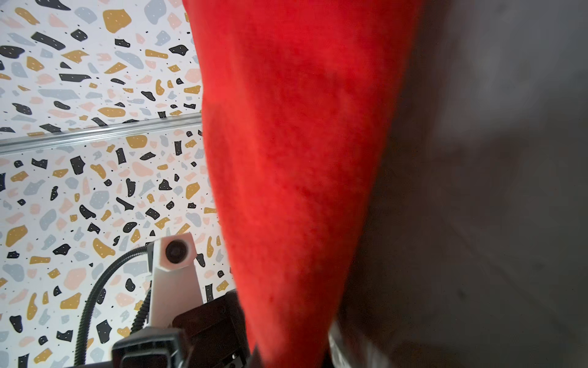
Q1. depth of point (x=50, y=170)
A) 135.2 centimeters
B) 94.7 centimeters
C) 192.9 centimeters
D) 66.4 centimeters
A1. D

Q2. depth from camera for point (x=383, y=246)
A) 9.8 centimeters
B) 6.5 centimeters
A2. B

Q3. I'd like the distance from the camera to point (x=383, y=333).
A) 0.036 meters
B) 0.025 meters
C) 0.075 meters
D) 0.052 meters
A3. C

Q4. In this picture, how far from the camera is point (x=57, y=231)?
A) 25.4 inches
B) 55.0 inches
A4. A

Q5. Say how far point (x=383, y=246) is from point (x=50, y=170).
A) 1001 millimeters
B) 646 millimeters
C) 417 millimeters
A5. A

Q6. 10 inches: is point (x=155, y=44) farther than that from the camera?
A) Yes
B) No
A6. A

